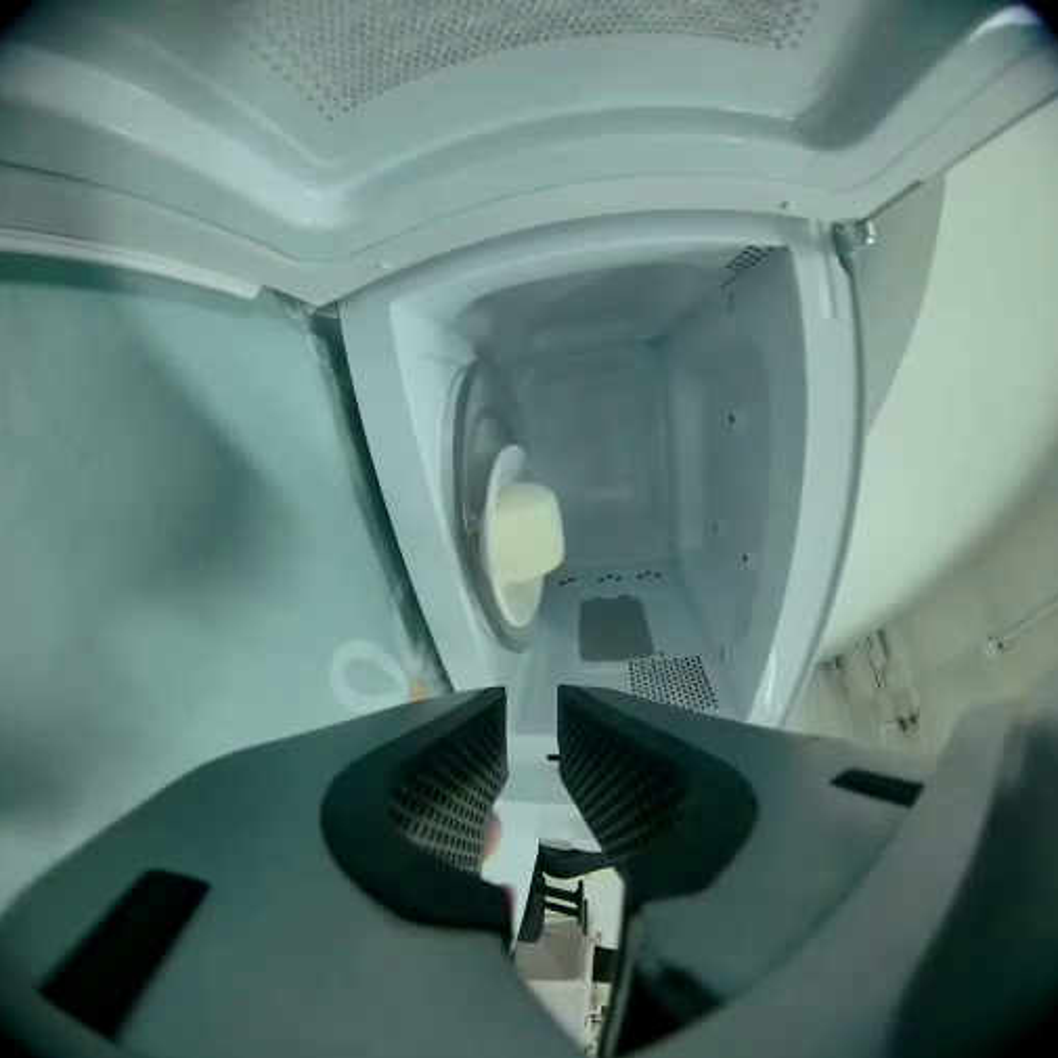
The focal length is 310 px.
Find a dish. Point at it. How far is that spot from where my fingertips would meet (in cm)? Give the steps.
Where the fingertips would meet: pixel (554, 681), depth ≈ 11.0 cm
Dish: pixel (518, 533), depth ≈ 19.9 cm
Ahead = object depth − fingertip depth = 19.9 − 11.0 = 8.9 cm
Right of the fingertips ≈ -1.7 cm
Down from the fingertips ≈ -5.5 cm
Distance = √(ahead² + right² + down²) = √(8.9² + (-1.7)² + (-5.5)²) = 10.6 cm
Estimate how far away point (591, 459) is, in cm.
37.4
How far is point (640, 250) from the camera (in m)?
0.101
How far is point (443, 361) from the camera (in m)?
0.164
